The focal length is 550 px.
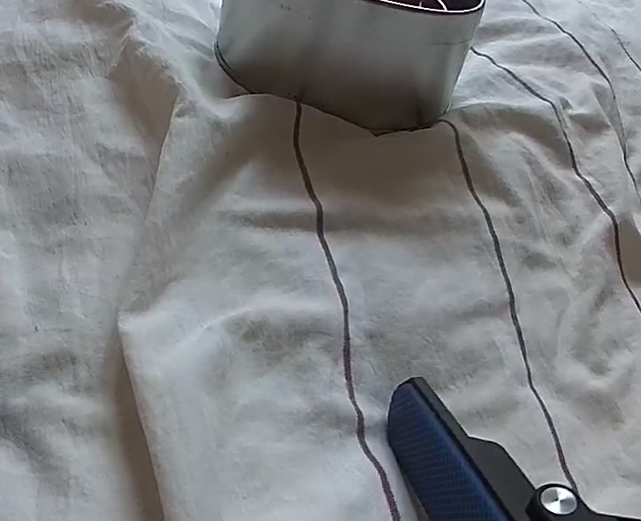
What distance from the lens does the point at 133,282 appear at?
11.2 cm

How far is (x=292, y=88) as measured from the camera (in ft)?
0.56

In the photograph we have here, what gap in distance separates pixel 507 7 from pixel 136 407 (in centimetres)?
25.9

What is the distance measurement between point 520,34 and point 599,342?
15.8 centimetres

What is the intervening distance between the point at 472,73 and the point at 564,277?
0.10m

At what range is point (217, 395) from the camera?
0.344ft

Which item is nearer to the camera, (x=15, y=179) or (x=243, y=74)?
(x=15, y=179)

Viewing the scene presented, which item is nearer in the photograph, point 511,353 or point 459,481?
point 459,481

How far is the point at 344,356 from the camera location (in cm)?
12.1

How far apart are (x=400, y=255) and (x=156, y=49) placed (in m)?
0.09

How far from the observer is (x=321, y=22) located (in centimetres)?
15.4

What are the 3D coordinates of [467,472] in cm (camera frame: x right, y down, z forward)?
(2.7, 3.5, 8.6)

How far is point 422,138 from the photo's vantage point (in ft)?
0.56

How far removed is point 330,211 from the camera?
0.481 ft

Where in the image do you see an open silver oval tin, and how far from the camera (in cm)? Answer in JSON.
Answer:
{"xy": [347, 45], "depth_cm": 15.8}

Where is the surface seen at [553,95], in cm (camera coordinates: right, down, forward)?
(9.7, -6.2, 19.8)

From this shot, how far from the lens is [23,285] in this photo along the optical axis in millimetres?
107

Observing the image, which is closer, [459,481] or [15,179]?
[459,481]
